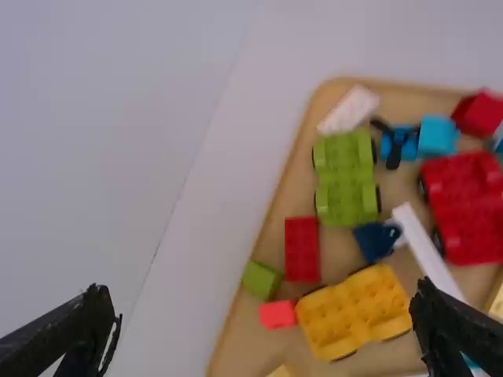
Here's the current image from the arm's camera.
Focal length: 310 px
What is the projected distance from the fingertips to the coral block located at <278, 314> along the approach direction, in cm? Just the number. 10.2
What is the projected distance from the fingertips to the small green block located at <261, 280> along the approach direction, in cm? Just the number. 13.2
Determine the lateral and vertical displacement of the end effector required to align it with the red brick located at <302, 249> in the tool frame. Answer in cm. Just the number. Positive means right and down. (+3.6, +8.5)
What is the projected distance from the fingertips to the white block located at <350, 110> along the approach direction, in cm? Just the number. 19.6
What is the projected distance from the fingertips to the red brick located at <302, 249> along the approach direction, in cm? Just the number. 14.1
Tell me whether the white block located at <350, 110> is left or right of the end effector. right
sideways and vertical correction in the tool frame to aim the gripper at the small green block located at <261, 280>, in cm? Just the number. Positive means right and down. (+0.2, +11.1)
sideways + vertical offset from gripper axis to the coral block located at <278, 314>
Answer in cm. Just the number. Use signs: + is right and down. (+1.5, +11.8)
